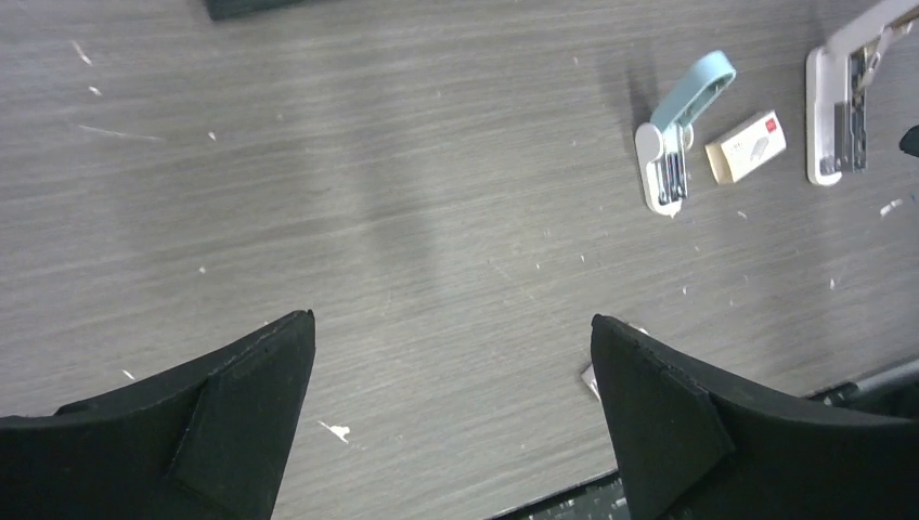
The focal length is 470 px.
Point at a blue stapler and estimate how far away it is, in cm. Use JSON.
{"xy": [661, 134], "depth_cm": 30.2}
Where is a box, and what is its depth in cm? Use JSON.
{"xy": [738, 152], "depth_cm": 33.1}
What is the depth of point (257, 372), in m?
0.106
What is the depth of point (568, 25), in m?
0.298
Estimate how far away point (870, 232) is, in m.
0.407
